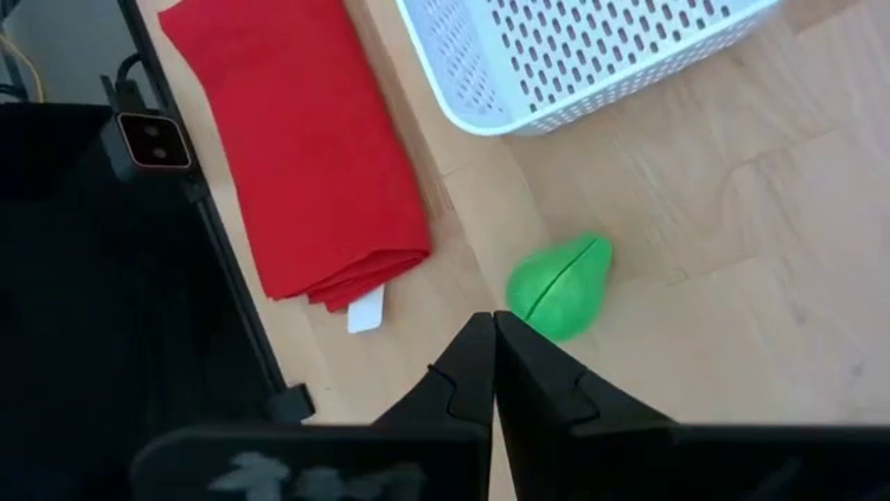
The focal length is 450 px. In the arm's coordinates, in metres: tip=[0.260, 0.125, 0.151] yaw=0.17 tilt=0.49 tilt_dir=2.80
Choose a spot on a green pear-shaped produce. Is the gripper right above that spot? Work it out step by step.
Green pear-shaped produce: at (558, 279)
Going straight down, the gripper lands at: (576, 259)
Gap right in the image ≈ -0.007 m
Gap up in the image ≈ -0.009 m
Image right, in the arm's axes = (cos(yaw), sin(yaw)) = (cos(0.17), sin(0.17)) = (0.986, 0.169)
Image up, in the arm's axes = (-sin(yaw), cos(yaw)) = (-0.169, 0.986)
Move = gap right × image right + gap up × image up = -0.007 × (0.986, 0.169) + (-0.009) × (-0.169, 0.986) = (-0.005, -0.010) m
Goal = tip + move = (0.260, 0.125) + (-0.005, -0.010) = (0.255, 0.115) m
Distance to move = √((-0.005)² + (-0.010)²) = 0.011 m
Lined up (within 0.02 m)? 0.011 < 0.02, so yes
